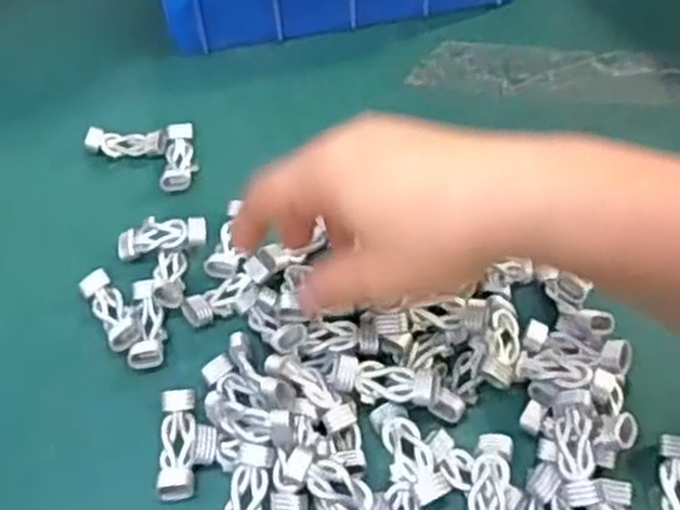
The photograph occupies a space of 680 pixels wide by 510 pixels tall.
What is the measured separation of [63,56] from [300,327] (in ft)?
0.861

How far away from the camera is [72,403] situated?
1.219 feet

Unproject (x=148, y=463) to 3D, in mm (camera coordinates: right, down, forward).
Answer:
(-80, 86, 353)

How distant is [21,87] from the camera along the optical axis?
49.4 centimetres

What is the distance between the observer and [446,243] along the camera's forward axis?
0.273 metres

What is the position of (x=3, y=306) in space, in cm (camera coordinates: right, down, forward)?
(-16.5, 2.4, 40.1)

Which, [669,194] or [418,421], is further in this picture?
[418,421]

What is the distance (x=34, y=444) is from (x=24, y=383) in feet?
0.098

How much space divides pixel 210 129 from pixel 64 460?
0.189m

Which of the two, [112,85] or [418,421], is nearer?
[418,421]

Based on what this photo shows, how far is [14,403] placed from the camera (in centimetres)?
37.5

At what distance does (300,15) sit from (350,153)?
0.227 m

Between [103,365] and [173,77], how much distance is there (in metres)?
0.189

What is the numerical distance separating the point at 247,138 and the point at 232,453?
178 millimetres

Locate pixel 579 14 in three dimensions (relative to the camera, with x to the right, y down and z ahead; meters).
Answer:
(0.154, -0.155, 0.512)

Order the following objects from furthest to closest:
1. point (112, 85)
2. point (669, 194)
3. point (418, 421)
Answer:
point (112, 85) > point (418, 421) > point (669, 194)

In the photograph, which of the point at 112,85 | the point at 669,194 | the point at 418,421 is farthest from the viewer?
the point at 112,85

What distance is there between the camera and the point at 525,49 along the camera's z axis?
49.0 cm

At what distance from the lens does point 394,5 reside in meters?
0.491

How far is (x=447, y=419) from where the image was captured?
0.354 meters

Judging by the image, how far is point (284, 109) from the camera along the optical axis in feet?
1.518

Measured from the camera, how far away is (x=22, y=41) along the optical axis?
1.696ft
